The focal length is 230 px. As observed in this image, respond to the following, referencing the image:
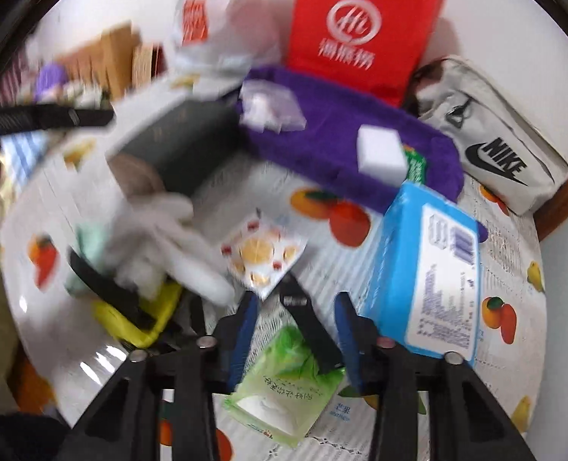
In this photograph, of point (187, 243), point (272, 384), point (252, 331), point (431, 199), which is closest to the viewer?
point (252, 331)

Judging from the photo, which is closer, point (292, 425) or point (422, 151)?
point (292, 425)

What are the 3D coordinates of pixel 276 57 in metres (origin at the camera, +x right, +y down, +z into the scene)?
(-0.021, -0.340, 0.368)

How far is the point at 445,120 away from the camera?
0.28 meters

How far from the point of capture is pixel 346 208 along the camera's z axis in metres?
0.23

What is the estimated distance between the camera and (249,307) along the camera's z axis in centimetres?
10.2

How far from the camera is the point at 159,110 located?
309 mm

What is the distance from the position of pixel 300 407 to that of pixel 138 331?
115 mm

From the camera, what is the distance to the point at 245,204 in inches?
8.79

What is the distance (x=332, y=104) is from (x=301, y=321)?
332mm

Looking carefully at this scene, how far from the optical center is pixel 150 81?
608mm

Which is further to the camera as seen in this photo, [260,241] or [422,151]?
[422,151]

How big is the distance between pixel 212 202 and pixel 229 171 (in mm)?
44

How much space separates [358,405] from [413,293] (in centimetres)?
9.6

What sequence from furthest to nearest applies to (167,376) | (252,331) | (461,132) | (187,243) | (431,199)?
(461,132) > (431,199) > (187,243) > (252,331) > (167,376)

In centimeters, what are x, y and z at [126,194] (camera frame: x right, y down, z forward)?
(-16.5, -3.9, 20.3)

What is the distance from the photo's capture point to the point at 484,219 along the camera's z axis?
10.13 inches

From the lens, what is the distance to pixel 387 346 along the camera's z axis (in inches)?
2.79

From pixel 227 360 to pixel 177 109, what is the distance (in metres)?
0.24

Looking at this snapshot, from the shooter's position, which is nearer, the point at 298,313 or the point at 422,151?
the point at 298,313

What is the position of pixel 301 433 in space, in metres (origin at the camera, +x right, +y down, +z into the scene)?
(0.009, 0.124, 0.103)

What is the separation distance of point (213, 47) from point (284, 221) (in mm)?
368

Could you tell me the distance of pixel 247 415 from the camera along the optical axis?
4.25 inches
